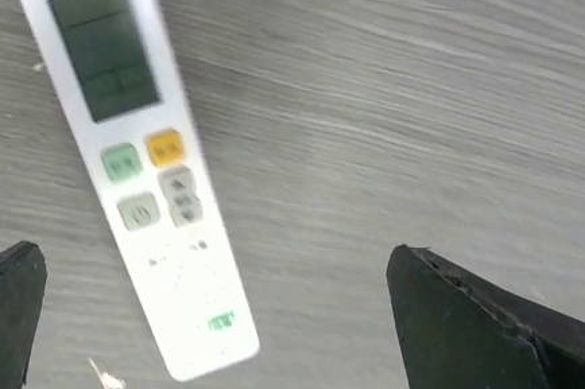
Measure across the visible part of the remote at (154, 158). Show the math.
Real size ≈ 3.6 cm
Edges: (90, 180), (200, 143)
Size in the image = √((200 - 90)² + (180 - 143)²) = 116 px
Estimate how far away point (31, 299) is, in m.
0.137
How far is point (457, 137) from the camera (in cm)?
22.6
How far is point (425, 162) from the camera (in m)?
0.227
